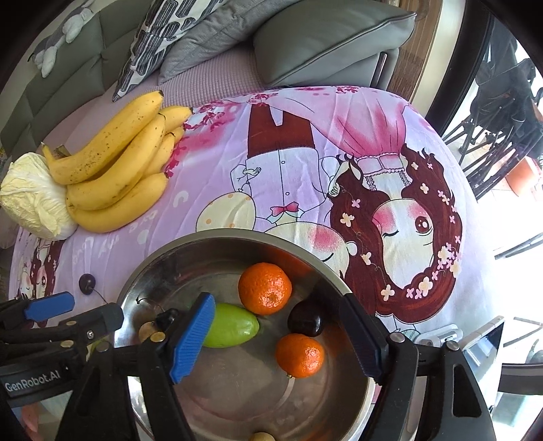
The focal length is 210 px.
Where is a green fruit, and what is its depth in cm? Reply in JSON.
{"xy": [234, 326], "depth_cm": 14.0}
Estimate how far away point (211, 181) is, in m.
0.22
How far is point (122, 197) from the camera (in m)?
0.20
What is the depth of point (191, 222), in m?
0.20
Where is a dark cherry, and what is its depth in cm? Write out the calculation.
Position in the image: (305, 319)
Opposite edges: (289, 313), (325, 321)
Size in the image = √((325 - 289)² + (321 - 313)²) = 37 px
Actual size ≈ 2.8 cm
Depth = focal length × actual size / size in the image = 210 × 2.8 / 37 = 15.9 cm
